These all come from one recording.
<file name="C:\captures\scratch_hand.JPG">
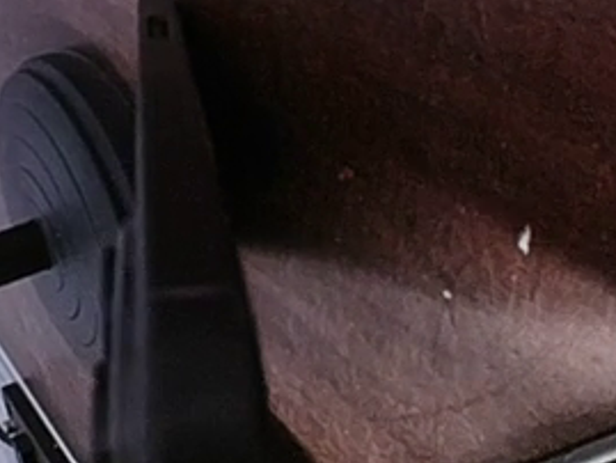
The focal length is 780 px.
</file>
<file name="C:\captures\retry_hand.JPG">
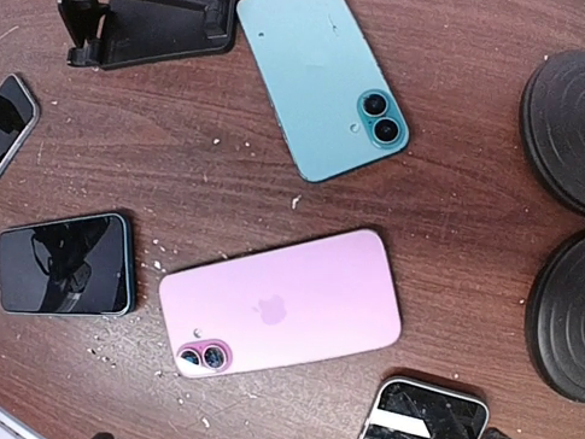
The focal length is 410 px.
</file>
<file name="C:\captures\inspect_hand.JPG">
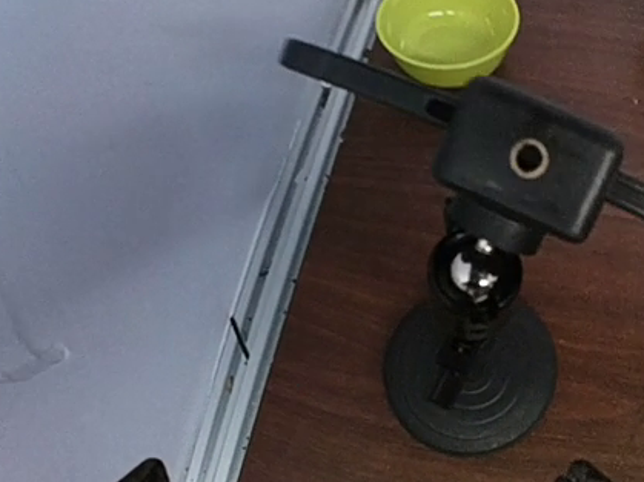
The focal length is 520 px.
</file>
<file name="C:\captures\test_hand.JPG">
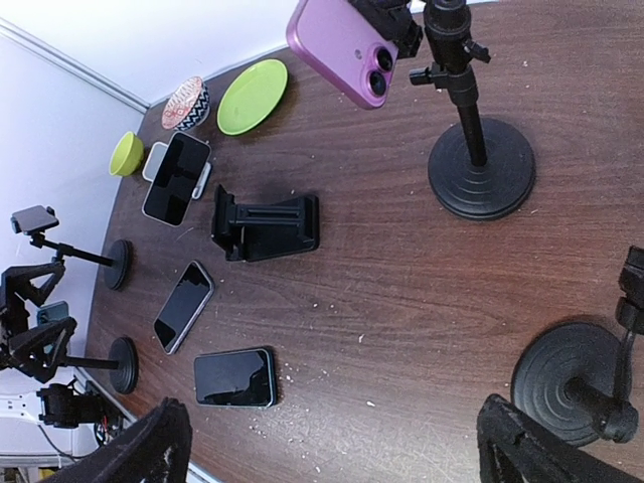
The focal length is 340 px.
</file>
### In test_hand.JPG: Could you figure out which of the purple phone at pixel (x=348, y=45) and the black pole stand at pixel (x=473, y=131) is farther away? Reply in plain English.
That would be the black pole stand.

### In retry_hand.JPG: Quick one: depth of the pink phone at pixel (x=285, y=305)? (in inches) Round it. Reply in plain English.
That's 9 inches.

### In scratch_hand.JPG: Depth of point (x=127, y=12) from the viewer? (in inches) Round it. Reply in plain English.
Looks like 7 inches.

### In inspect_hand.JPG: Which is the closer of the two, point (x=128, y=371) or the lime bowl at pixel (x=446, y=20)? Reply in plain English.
Going with point (x=128, y=371).

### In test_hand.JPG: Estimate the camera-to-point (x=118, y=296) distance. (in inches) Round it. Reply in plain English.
Roughly 25 inches from the viewpoint.

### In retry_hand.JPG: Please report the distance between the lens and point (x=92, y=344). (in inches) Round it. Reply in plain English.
It's roughly 11 inches from the lens.

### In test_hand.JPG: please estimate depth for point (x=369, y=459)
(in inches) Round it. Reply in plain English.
About 12 inches from the camera.

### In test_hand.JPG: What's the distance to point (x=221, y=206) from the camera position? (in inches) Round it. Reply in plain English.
Maybe 15 inches.

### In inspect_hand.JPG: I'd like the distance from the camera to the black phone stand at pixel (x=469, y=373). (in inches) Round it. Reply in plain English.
Somewhere near 12 inches.

